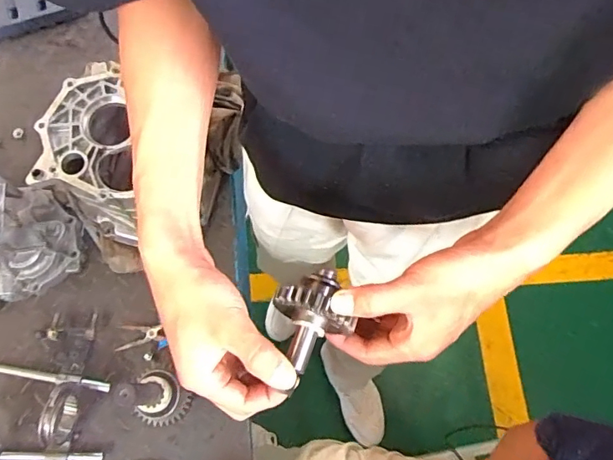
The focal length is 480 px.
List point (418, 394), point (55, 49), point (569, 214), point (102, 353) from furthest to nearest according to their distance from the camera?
point (418, 394)
point (55, 49)
point (102, 353)
point (569, 214)

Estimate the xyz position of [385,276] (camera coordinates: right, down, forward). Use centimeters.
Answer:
(10.4, 6.1, 65.0)

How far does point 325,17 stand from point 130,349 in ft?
1.80

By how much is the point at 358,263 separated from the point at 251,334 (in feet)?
1.28

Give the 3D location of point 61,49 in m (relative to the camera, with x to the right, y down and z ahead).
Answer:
(-0.431, -0.317, 0.817)

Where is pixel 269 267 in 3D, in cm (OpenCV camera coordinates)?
(-9.9, 9.9, 127.9)

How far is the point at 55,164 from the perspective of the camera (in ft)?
1.85

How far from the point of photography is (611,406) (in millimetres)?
1413

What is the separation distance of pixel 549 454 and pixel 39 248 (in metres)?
0.69

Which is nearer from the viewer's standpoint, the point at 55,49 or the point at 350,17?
the point at 350,17

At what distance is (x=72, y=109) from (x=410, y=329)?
0.49 meters

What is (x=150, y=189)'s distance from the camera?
0.34 meters

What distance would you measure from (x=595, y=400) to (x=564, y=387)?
8.1cm

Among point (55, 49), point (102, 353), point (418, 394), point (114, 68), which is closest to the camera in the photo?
point (114, 68)

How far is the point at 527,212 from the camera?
0.34m

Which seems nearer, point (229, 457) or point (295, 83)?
point (295, 83)

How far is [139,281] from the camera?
0.71 meters

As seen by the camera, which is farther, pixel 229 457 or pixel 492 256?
pixel 229 457

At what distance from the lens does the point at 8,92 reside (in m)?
0.79

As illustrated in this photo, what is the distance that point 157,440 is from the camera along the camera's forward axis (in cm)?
63.7

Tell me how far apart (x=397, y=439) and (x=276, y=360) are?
106.4 centimetres

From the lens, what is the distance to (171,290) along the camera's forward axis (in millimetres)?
326

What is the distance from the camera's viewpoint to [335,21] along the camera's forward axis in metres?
0.29
